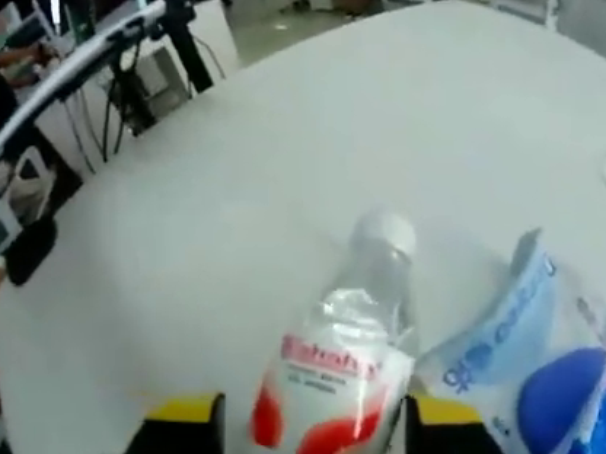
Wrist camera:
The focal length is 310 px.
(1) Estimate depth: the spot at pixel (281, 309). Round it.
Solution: I'd say 17 cm.
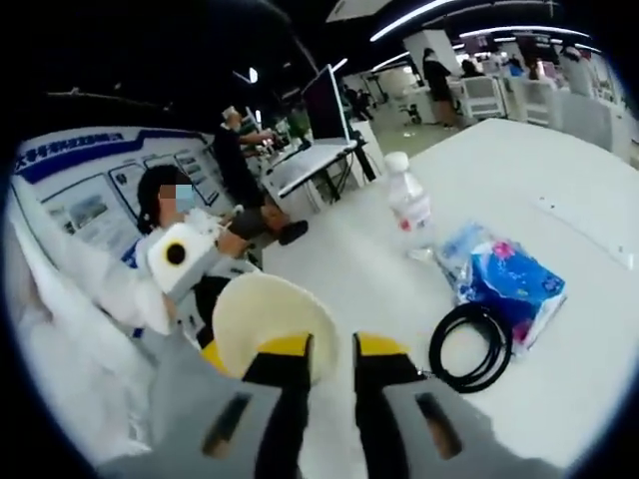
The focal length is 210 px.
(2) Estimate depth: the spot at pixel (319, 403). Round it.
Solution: I'd say 22 cm.
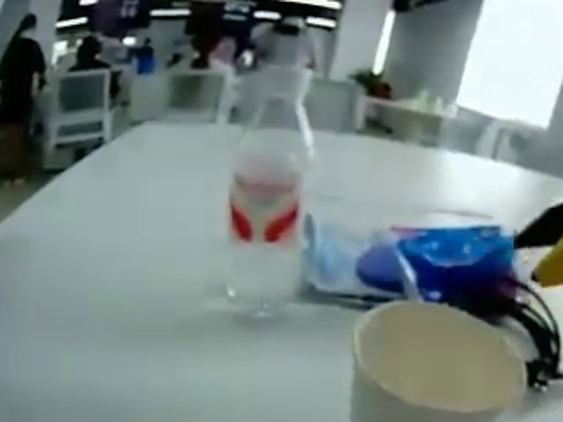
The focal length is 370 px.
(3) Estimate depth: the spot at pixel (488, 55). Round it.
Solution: I'd say 366 cm.
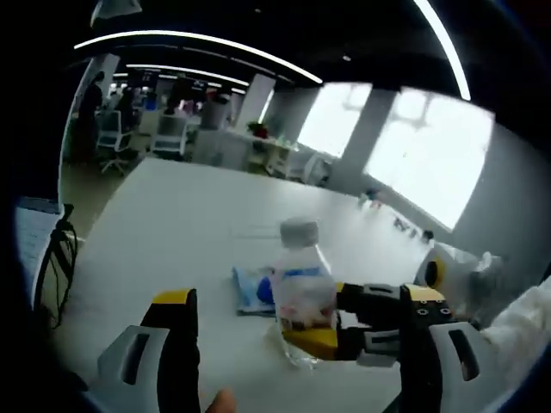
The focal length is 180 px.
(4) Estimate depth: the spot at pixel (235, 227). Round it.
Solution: I'd say 55 cm.
